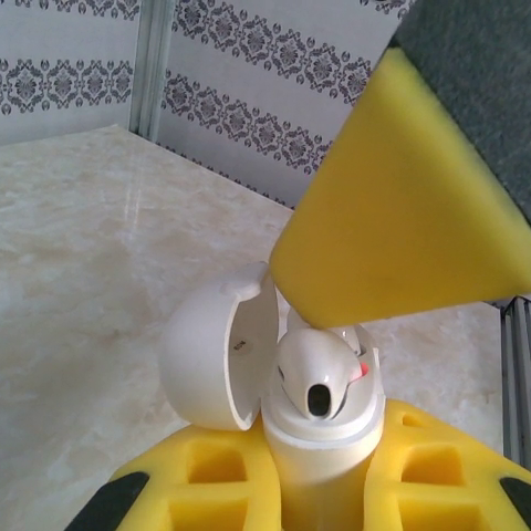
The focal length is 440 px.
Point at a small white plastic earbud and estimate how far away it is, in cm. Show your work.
Position in the image: (318, 364)
Edge pixels: (292, 403), (336, 334)
Apparent size = √((336 − 292)² + (403 − 334)²) = 82 px
Real size ≈ 1.3 cm
Depth = focal length × real size / apparent size = 440 × 1.3 / 82 = 7.0 cm
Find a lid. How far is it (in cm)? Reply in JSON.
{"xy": [219, 342], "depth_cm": 6.4}
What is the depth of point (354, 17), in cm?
62.8
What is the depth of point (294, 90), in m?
0.701
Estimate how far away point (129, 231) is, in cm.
50.9
